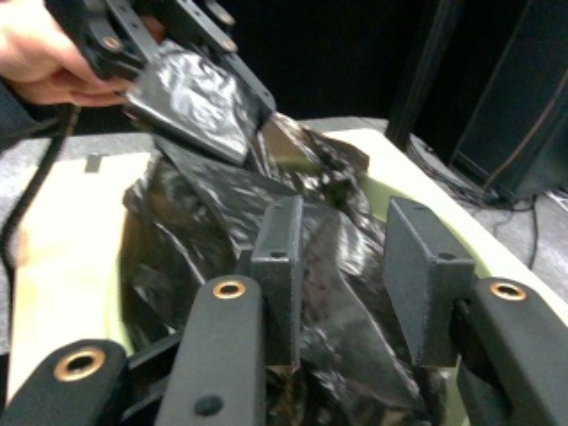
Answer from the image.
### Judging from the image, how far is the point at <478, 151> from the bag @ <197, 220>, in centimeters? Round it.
About 170cm.

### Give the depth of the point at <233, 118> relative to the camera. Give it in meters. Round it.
About 0.19m.

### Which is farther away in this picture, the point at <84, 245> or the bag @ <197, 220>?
The point at <84, 245>.

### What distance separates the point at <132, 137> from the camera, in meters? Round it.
About 1.55m.

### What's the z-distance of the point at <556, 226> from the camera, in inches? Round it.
About 65in.

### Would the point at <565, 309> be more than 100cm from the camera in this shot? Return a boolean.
False

